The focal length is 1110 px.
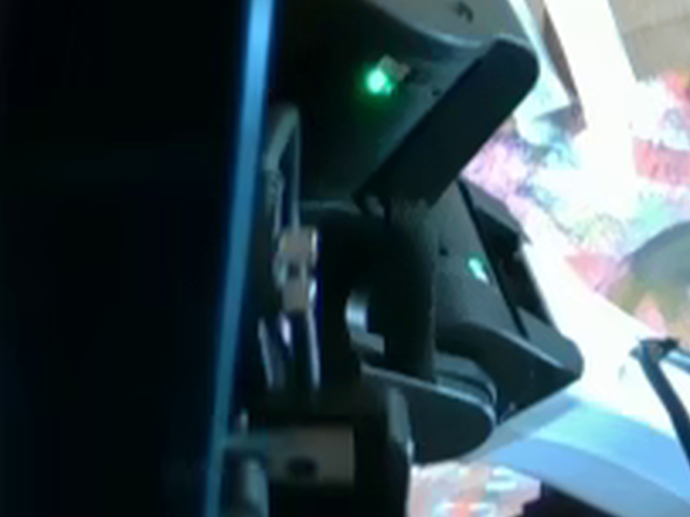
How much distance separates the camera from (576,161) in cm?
111.8

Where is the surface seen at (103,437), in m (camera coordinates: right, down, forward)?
(-0.012, 0.009, 0.056)

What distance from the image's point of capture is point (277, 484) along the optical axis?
0.22m

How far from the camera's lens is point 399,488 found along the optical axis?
0.726 ft

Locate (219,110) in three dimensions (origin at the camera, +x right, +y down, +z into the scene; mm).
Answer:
(-5, -6, 48)

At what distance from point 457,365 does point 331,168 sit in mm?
70

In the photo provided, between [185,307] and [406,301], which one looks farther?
[406,301]

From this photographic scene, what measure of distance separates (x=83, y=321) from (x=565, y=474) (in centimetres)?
35.8

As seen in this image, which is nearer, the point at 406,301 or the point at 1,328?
the point at 1,328

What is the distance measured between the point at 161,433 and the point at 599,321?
314mm

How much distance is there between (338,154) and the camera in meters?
0.25

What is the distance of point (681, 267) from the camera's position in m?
1.22

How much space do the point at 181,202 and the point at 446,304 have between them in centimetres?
24.3

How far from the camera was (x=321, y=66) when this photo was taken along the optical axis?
0.23 m

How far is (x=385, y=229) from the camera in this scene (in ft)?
0.91

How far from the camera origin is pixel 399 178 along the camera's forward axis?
10.62 inches

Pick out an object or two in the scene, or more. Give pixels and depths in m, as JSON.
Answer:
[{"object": "phone", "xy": [107, 56], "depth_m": 0.045}]
